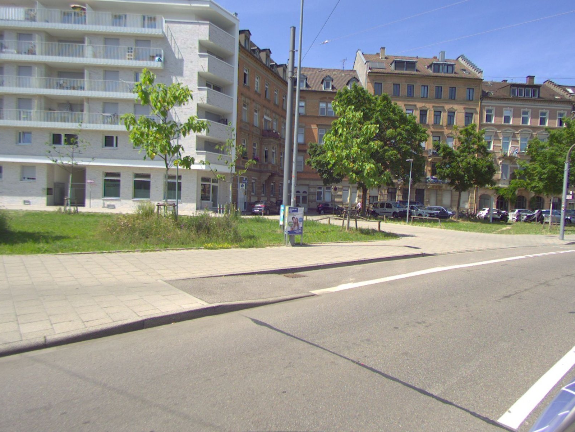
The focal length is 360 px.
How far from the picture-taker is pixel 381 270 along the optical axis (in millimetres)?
8900

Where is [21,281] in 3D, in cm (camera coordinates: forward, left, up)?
(573, 427, -101)

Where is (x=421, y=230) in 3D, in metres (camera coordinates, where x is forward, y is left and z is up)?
(20.48, -7.67, -0.82)

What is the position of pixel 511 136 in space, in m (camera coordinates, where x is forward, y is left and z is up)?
(49.19, -30.96, 10.56)

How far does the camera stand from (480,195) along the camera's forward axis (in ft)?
161

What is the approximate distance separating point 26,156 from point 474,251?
117ft

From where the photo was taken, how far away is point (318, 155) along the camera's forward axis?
1292 inches

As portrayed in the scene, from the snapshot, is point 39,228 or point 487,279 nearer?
point 487,279

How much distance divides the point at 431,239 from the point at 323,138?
6932 mm

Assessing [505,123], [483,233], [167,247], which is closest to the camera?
[167,247]

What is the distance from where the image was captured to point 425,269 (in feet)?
29.8

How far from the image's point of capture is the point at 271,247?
1103 cm

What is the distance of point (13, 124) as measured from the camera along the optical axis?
3099 cm

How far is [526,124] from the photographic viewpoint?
1930 inches

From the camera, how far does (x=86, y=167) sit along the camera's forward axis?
106ft

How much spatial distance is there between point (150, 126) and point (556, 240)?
20666mm

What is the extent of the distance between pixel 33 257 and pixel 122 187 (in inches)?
1070

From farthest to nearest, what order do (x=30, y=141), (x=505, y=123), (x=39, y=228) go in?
(x=505, y=123)
(x=30, y=141)
(x=39, y=228)

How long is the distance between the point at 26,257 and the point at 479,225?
2815 centimetres

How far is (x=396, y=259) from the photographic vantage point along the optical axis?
1080 centimetres

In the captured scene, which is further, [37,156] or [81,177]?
[81,177]

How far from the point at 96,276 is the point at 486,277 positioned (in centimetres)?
813
